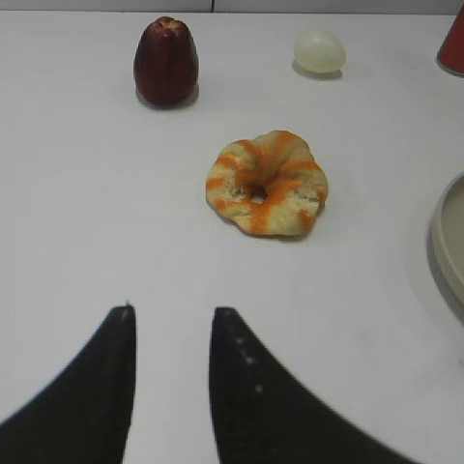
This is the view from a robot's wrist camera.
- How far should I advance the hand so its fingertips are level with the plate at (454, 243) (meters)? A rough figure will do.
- About 0.25 m
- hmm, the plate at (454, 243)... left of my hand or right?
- Right
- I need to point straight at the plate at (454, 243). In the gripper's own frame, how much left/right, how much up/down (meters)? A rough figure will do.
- Right 0.23 m, down 0.08 m
